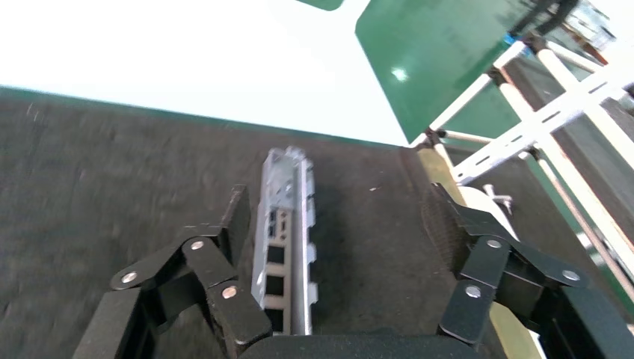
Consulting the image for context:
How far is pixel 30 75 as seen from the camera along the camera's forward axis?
22.7 cm

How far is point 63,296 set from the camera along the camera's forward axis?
15.3 centimetres

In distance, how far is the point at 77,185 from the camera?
18.0cm

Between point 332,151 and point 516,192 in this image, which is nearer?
point 332,151

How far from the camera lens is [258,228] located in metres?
0.215

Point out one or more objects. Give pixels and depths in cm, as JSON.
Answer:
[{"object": "black container", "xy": [113, 187], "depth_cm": 18.9}]

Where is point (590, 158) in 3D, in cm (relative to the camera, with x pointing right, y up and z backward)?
(59.4, 5.5, -70.3)

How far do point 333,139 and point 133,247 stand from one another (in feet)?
0.613

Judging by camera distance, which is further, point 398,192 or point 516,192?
point 516,192

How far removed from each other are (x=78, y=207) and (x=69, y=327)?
0.062 m

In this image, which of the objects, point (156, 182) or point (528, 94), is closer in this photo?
point (156, 182)

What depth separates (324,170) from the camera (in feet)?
0.904

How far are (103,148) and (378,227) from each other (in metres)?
0.203

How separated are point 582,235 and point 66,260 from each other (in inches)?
64.29

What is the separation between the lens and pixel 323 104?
19.49 inches

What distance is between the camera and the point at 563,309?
0.293 ft

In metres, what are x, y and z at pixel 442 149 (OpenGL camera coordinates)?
(0.405, 0.109, -1.051)

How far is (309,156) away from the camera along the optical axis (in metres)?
0.277
